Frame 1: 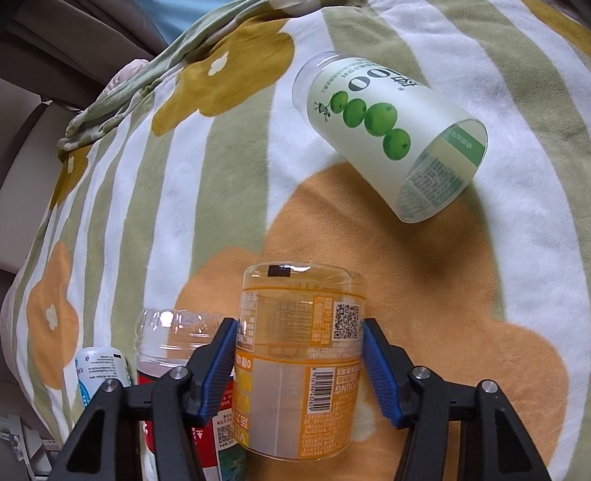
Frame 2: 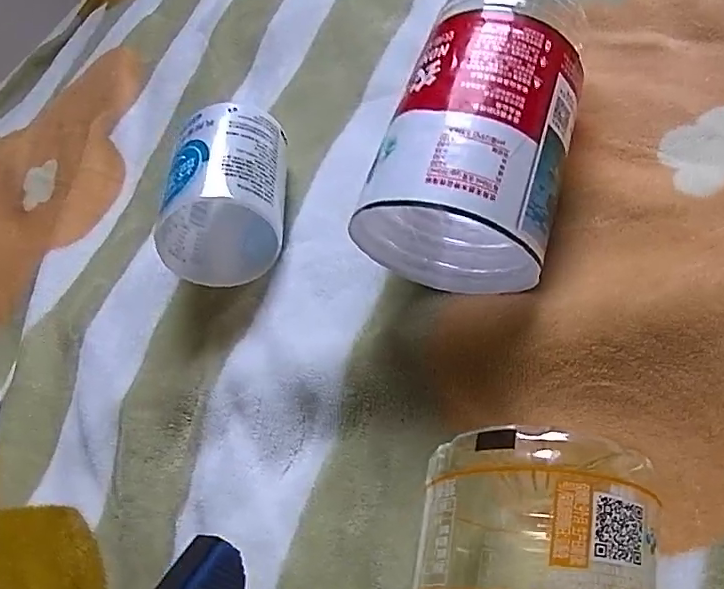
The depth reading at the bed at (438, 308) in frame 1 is 4.0 inches.
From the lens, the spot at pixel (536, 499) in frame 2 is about 4.5 inches away.
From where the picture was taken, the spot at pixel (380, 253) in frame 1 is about 5.0 inches away.
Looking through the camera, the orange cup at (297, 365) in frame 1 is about 3.2 inches away.
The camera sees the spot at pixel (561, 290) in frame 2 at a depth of 7.6 inches.
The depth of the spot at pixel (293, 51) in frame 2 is 16.0 inches.
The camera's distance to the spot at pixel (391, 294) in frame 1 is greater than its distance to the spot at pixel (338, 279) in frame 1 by 1.0 inches.
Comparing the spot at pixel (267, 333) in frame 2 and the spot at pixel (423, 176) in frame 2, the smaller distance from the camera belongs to the spot at pixel (423, 176) in frame 2.
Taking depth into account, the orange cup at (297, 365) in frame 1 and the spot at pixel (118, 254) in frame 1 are 11.1 inches apart.
